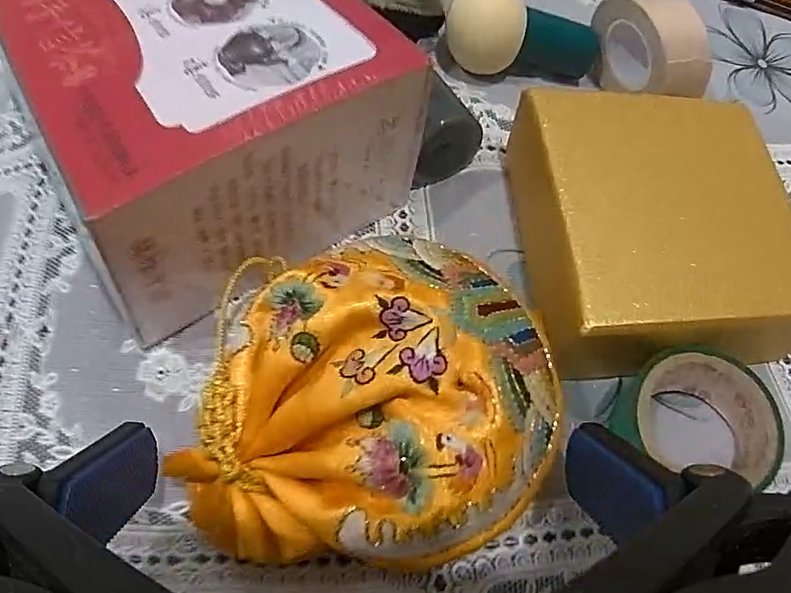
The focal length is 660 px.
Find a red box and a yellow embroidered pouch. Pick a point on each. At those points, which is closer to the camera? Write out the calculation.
Red box: at (220, 103), depth: about 14.8 cm
Yellow embroidered pouch: at (381, 412), depth: about 12.7 cm
Comparison: 12.7 < 14.8
Closer to the camera: yellow embroidered pouch
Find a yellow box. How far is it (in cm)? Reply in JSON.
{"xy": [653, 210], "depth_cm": 17.1}
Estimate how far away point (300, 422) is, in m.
0.129
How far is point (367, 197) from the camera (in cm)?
19.2
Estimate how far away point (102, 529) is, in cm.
10.5
